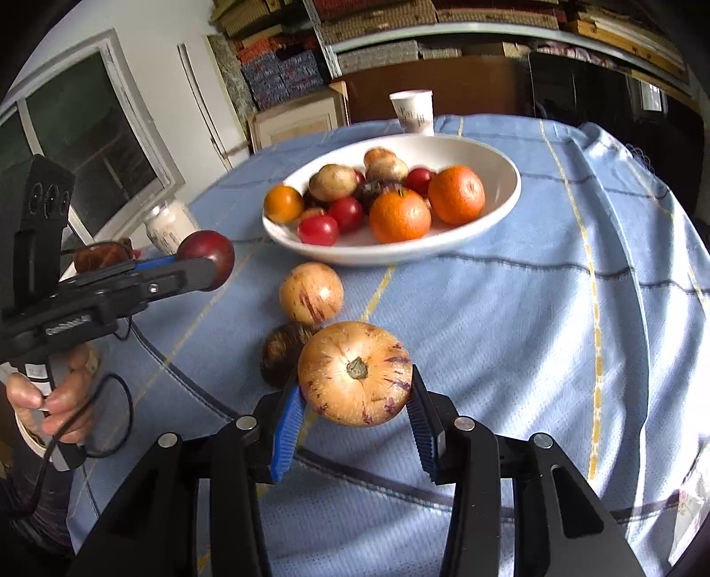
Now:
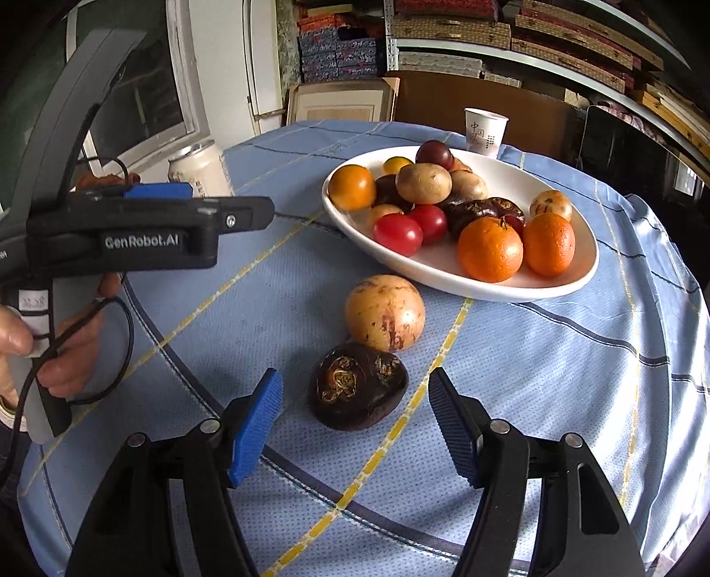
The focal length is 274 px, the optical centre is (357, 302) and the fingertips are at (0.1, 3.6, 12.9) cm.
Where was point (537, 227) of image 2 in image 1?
[438, 183]
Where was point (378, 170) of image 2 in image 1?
[307, 182]
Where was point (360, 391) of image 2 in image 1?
[288, 353]
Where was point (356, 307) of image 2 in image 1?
[283, 295]
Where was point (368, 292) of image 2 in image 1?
[288, 280]
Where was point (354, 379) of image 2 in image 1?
[284, 346]
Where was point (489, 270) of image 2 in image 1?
[394, 235]
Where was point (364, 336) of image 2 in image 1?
[292, 315]
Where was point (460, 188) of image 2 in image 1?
[378, 173]
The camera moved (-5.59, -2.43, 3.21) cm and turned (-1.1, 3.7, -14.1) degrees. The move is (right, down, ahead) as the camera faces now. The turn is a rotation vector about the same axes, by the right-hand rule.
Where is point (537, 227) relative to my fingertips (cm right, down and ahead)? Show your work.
In image 1: (438, 183)
Lens distortion: too large to triangulate
Estimated depth ~ 15.6 cm
Right of the camera ~ 12.6 cm
Down from the camera ~ -5.3 cm
Offset = (right, down, depth) - fingertips = (12.6, -5.3, 15.6) - (0.1, 3.6, 12.9) = (12.5, -8.9, 2.7) cm
Between the fingers? no
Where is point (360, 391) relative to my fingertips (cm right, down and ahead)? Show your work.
In image 1: (288, 353)
Lens distortion: small
Without the rotation = (288, 353) rotated by (1.1, -3.7, 14.1) degrees = (259, 328)
Shift in x = 259 - 360 = -101 px
Pixels from centre = 259 - 357 = -98 px
Depth = (focal length * move right - pixels from centre * move ahead) / shift = (274 * (-5.59) - (-98) * 3.21) / (-101) = (-1531.66 - (-314.58)) / (-101) = -1217.08 / (-101) = 12.1 cm
Right of the camera ~ 0.2 cm
Down from the camera ~ 4.1 cm
Offset = (right, down, depth) - fingertips = (0.2, 4.1, 12.1) - (0.1, 3.6, 12.9) = (0.1, 0.5, -0.8) cm
Between the fingers? yes
